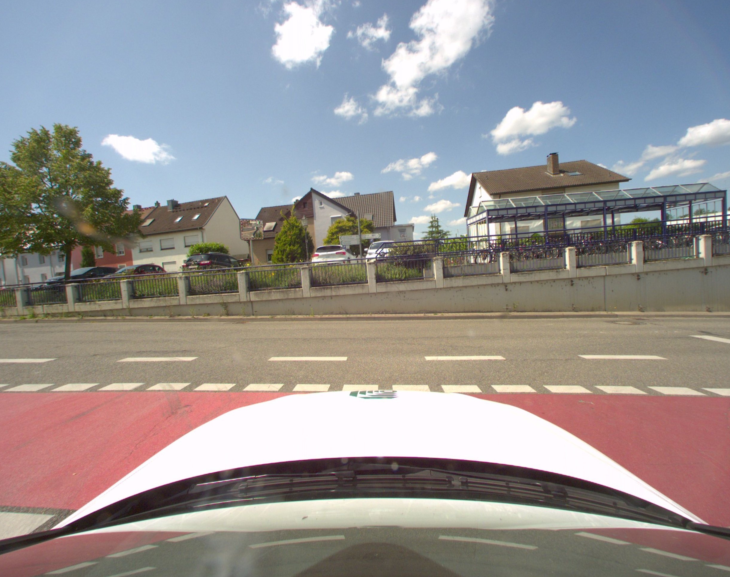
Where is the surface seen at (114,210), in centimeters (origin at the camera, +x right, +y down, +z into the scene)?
(-1380, -427, 1612)

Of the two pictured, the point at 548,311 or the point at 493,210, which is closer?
the point at 548,311

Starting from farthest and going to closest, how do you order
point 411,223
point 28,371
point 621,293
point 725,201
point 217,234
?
point 217,234
point 411,223
point 725,201
point 621,293
point 28,371

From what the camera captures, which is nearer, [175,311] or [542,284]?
[542,284]

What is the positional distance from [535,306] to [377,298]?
614cm

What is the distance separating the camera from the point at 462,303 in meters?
11.2

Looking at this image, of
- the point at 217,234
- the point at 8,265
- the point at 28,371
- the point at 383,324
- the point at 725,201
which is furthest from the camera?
the point at 8,265

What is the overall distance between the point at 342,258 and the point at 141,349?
863cm

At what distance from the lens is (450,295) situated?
11.2 m

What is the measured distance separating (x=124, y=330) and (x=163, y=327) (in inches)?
41.3

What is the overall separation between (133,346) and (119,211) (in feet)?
51.2

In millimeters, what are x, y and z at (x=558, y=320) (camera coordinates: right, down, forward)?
(6798, 1090, 10148)

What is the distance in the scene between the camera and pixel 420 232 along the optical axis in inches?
2112

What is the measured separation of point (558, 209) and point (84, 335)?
62.0 feet

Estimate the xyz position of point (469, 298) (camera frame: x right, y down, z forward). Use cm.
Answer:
(403, 39, 1119)

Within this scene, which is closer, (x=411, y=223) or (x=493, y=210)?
(x=493, y=210)

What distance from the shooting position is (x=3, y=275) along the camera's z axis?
4603cm

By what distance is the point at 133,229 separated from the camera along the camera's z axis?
16.7 metres

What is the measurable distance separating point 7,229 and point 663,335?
81.6ft

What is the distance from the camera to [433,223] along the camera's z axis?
53.2m

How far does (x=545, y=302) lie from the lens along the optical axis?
11.1m

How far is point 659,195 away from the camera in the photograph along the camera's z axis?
1321 cm

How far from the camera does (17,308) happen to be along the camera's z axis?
510 inches
